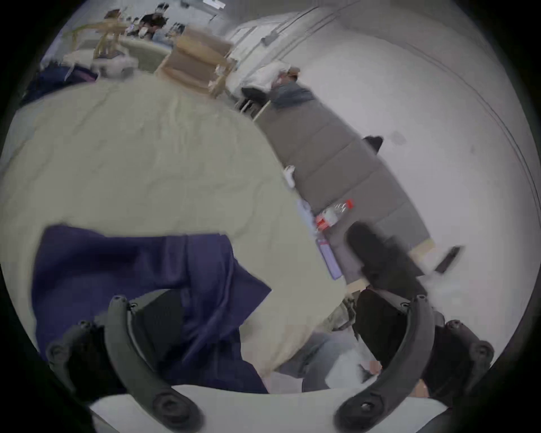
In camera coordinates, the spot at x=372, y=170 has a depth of 20.3in.
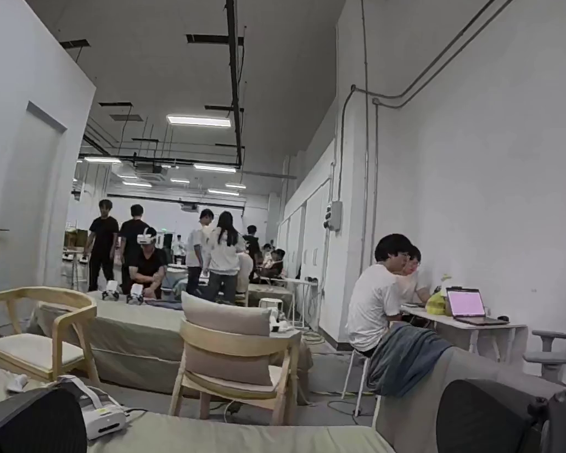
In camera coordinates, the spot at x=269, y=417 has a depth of 70.3in.
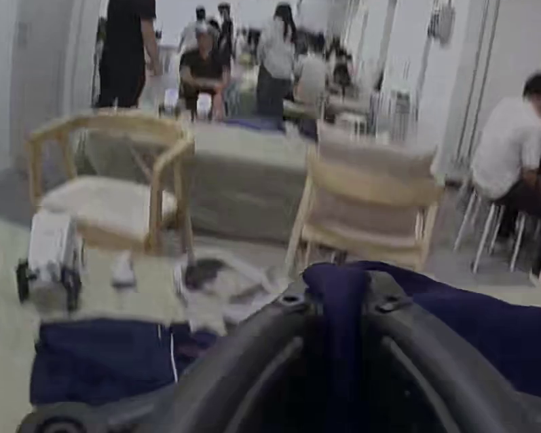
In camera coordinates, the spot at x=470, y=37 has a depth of 118.3in.
